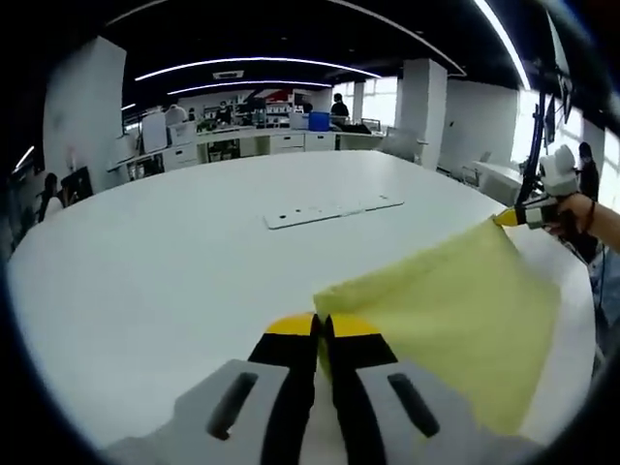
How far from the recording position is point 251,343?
0.482 feet

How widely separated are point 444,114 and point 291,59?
387.0cm

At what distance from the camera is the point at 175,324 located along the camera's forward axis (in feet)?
0.484

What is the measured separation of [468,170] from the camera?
2.223 metres

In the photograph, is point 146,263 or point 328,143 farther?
point 328,143

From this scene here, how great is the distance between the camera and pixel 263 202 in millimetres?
391

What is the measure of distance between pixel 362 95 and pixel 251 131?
191.23 inches

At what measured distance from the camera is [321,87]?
19.911ft

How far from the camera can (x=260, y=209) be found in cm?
36.5

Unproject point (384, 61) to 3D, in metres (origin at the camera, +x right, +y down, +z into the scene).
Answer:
(1.651, -4.256, 3.745)

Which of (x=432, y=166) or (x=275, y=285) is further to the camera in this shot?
(x=432, y=166)

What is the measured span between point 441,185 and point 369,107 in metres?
6.038

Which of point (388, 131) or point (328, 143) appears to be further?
point (388, 131)

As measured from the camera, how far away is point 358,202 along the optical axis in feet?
1.340

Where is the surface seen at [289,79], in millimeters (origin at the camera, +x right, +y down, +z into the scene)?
(-1001, -4888, 5420)

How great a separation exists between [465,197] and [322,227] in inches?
19.57

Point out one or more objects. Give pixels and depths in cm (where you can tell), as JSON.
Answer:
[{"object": "white table", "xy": [173, 262], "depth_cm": 22.4}, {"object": "yellow cloth", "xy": [449, 325]}, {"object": "flat white strip", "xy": [334, 209], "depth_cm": 37.6}]

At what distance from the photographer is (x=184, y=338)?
5.39 inches
